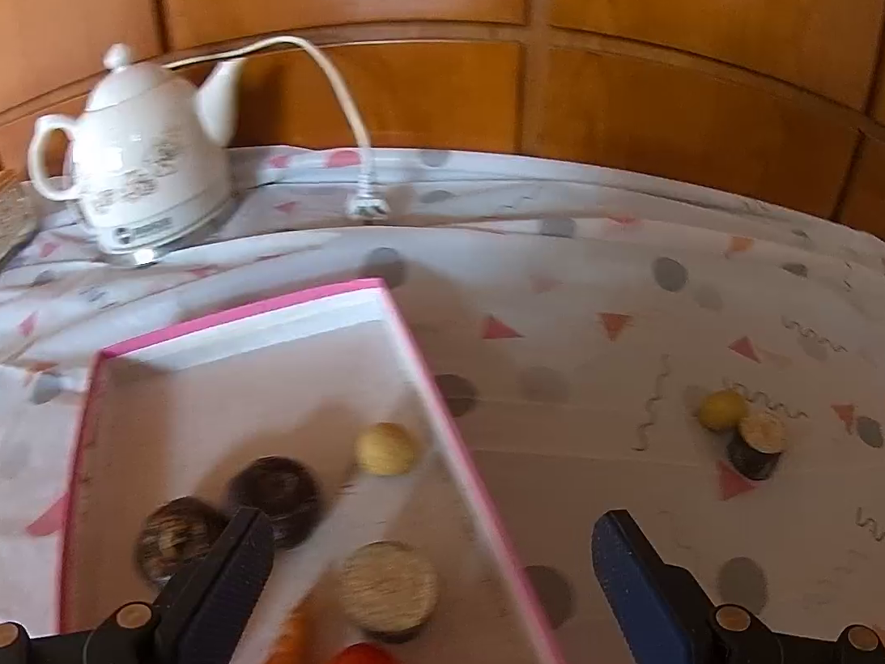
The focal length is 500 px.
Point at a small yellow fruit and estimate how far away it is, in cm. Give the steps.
Pixel: (384, 449)
Edge pixels: (355, 448), (417, 448)
Size in pixels = 417 - 355 = 62 px
Physical size ≈ 2.8 cm
Distance = focal length · physical size / size in pixels = 500 · 2.8 / 62 = 22.6 cm
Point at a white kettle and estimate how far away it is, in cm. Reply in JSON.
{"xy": [150, 138], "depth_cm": 32.3}
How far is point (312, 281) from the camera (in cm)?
32.6
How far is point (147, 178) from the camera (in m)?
0.337
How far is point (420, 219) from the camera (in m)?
0.405
